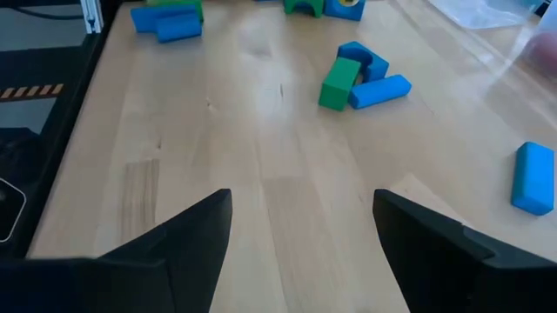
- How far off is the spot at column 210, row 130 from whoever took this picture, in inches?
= 11.8
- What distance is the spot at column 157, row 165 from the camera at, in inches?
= 10.6
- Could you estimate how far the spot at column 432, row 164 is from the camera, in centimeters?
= 27.6
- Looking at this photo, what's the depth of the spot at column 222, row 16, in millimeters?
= 463
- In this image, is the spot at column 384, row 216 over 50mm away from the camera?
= Yes
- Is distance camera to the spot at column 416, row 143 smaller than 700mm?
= Yes
